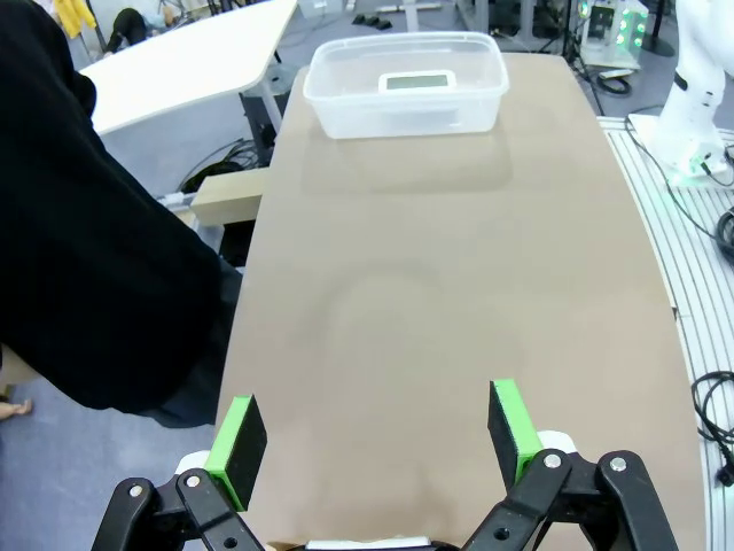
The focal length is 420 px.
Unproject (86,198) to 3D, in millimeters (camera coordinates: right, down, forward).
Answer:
(-371, -110, 445)

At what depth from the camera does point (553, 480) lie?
8.5cm

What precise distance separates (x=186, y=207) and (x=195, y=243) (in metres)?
1.23

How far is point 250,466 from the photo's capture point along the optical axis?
118mm

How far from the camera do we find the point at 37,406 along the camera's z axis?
5.177 ft

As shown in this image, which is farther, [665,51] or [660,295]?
[665,51]

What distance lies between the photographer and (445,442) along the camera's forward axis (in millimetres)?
430

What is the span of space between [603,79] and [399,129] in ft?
7.25

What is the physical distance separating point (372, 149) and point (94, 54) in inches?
161.54

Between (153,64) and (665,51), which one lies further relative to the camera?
(665,51)

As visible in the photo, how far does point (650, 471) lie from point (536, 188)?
427mm

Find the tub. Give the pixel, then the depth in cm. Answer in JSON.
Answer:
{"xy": [344, 109], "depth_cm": 61.7}

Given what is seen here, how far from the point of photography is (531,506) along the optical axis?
0.258ft

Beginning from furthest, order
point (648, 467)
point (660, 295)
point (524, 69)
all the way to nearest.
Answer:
1. point (524, 69)
2. point (660, 295)
3. point (648, 467)

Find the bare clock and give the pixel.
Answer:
(418, 80)

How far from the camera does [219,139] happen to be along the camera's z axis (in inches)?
86.71

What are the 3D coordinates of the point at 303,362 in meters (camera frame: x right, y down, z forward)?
(-0.084, 0.098, 0.502)

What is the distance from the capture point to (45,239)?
1.273 feet

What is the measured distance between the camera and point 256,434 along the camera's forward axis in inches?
5.07
